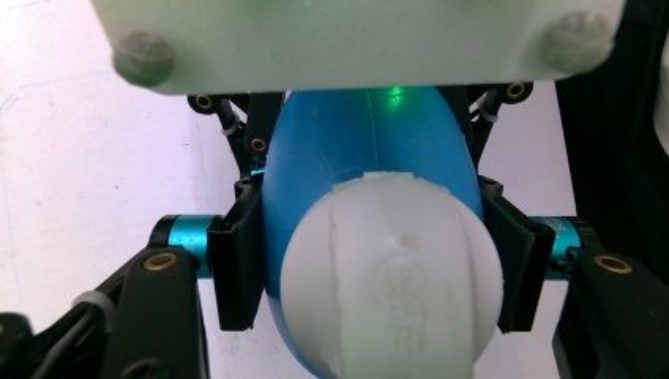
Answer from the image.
**For my depth test, please say which of the cap at (392, 273) and the bottle at (363, 158) is the farther object.**
The bottle

**Please identify which of the point at (164, 128) and the point at (245, 262) is nearest the camera.**
The point at (245, 262)

**The point at (616, 280) is how far from the camera? Use cm.**
Roughly 6.6 cm

**Compute the depth of the point at (248, 315) in camera coordinates. Use cm.**
Roughly 8.4 cm

**Find the distance between the point at (310, 289) and the camera. Use cm.**
Roughly 6.3 cm

**What's the depth of the point at (109, 71) in this frame? Use cm.**
Roughly 29.8 cm

**What is the depth value of the point at (182, 191)? Use cm.**
Roughly 29.3 cm

